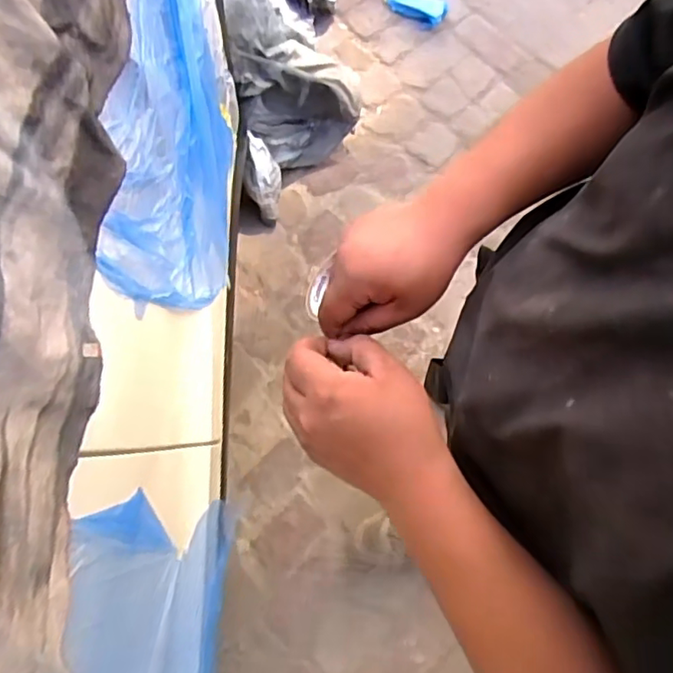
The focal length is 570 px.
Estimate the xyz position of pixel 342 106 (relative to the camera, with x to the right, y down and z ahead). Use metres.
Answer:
(0.013, -0.591, 1.394)

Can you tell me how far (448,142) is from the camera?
5.004ft

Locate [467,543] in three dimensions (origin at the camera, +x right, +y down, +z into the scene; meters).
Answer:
(0.087, 0.129, 0.383)

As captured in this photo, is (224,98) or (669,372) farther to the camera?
(224,98)

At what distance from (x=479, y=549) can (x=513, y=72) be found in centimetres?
155.7

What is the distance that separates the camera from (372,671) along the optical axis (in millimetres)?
1383

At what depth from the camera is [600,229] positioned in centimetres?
29.8

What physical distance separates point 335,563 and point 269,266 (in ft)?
2.380

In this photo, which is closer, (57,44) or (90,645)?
(57,44)

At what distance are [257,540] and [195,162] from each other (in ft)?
2.906

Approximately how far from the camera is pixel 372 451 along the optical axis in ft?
1.302

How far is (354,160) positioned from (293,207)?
0.211 meters

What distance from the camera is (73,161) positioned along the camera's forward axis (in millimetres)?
647

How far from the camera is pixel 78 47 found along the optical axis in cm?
64.9

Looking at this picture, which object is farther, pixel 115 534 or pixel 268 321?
pixel 268 321

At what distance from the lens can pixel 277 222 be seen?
5.017 ft

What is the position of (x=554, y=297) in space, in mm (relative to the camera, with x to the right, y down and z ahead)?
(130, -23, 324)

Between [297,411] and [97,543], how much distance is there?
0.432 metres

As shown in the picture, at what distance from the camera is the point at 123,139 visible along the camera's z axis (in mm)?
755

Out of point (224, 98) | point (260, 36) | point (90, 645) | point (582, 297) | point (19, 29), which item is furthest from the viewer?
point (260, 36)

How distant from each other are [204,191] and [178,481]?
0.466 m

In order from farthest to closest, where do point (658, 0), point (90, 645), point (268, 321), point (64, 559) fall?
point (268, 321)
point (90, 645)
point (64, 559)
point (658, 0)

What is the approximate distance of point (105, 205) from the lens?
2.265 feet
